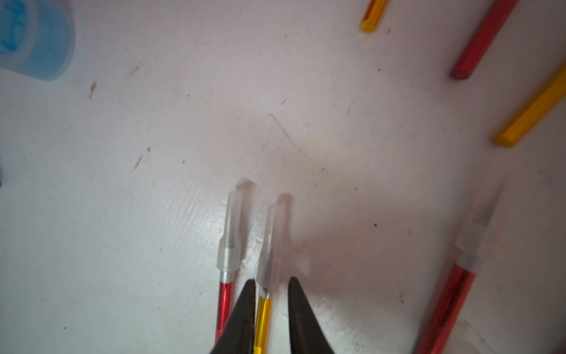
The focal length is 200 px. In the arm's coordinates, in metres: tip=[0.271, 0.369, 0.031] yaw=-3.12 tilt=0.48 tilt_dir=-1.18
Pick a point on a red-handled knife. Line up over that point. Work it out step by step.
Red-handled knife: pixel (224, 303)
Going straight down, the gripper lands at: (279, 274)
Error right in the image ≈ -0.031 m
Error up in the image ≈ -0.018 m
Image right, in the arm's axes = (cos(yaw), sin(yaw)) = (cos(-3.12), sin(-3.12)) = (-1.000, -0.022)
Image up, in the arm's axes = (-sin(yaw), cos(yaw)) = (0.022, -1.000)
Move = error right × image right + error up × image up = -0.031 × (-1.000, -0.022) + (-0.018) × (0.022, -1.000) = (0.031, 0.019) m
New position = tip + move = (0.271, 0.369) + (0.031, 0.019) = (0.302, 0.388) m
Distance to move = √(0.031² + 0.019²) = 0.036 m
Lined up to begin with (within 0.02 m)? 0.036 ≥ 0.02, so no
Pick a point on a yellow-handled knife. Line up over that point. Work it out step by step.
Yellow-handled knife: pixel (263, 313)
Going straight down, the gripper lands at: (279, 274)
Error right in the image ≈ -0.009 m
Error up in the image ≈ -0.022 m
Image right, in the arm's axes = (cos(yaw), sin(yaw)) = (cos(-3.12), sin(-3.12)) = (-1.000, -0.022)
Image up, in the arm's axes = (-sin(yaw), cos(yaw)) = (0.022, -1.000)
Move = error right × image right + error up × image up = -0.009 × (-1.000, -0.022) + (-0.022) × (0.022, -1.000) = (0.009, 0.022) m
New position = tip + move = (0.271, 0.369) + (0.009, 0.022) = (0.280, 0.391) m
Distance to move = √(0.009² + 0.022²) = 0.024 m
Lined up to begin with (within 0.02 m)? 0.024 ≥ 0.02, so no
